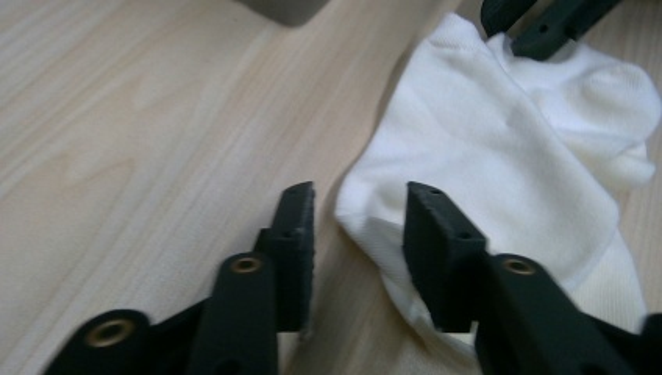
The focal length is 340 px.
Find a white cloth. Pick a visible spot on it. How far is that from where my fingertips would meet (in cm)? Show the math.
Where the fingertips would meet: at (359, 210), depth ≈ 11.4 cm
White cloth: at (517, 132), depth ≈ 10.6 cm
Ahead = object depth − fingertip depth = 10.6 − 11.4 = -0.8 cm
Right of the fingertips ≈ 4.9 cm
Down from the fingertips ≈ -2.5 cm
Straight-line distance = √(ahead² + right² + down²) = √((-0.8)² + 4.9² + (-2.5)²) = 5.6 cm
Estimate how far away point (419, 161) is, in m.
0.112
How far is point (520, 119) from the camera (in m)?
0.106
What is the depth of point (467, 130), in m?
0.114
